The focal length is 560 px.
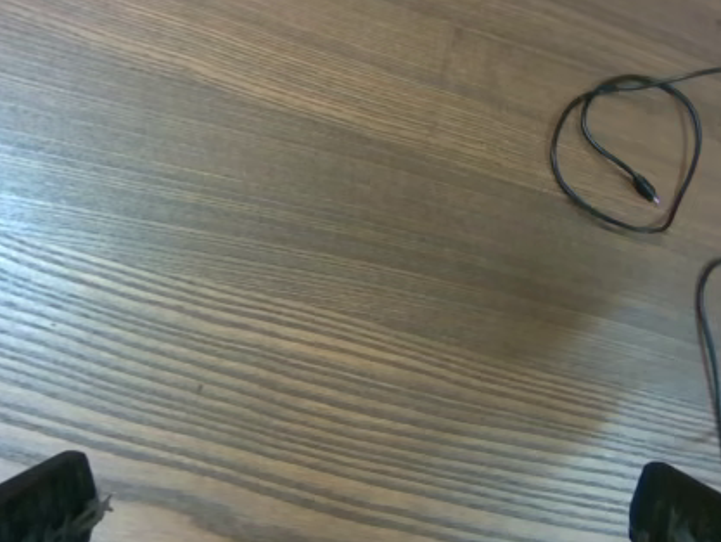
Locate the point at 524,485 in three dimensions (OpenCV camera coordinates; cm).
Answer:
(10.5, 13.7, 35.2)

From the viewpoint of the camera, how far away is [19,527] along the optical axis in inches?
2.94

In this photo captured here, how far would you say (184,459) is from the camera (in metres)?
0.31

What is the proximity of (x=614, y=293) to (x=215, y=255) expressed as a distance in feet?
0.90

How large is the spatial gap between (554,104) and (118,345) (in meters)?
0.33

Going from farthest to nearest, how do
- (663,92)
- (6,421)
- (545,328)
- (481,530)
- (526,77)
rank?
(663,92) → (526,77) → (545,328) → (481,530) → (6,421)

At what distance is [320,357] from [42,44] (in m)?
0.24

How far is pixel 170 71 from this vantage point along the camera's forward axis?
0.34m

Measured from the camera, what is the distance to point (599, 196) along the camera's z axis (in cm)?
40.4

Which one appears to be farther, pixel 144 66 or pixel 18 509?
pixel 144 66

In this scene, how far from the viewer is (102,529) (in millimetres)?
293

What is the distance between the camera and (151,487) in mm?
302

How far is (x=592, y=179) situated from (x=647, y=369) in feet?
0.46

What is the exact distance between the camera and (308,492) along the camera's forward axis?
320 mm

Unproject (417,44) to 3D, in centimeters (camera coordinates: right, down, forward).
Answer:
(4.0, -15.6, 39.0)

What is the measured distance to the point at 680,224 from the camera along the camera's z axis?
0.42 metres

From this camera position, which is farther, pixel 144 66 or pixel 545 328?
pixel 545 328

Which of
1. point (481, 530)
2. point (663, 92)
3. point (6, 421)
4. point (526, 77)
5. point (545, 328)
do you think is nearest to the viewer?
point (6, 421)

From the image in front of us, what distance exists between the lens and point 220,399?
1.044 feet

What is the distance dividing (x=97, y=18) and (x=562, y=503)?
1.371ft

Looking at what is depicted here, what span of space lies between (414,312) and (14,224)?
9.20 inches

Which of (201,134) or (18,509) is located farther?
(201,134)

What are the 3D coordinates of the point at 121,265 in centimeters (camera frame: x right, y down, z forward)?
(-13.4, -0.3, 31.8)
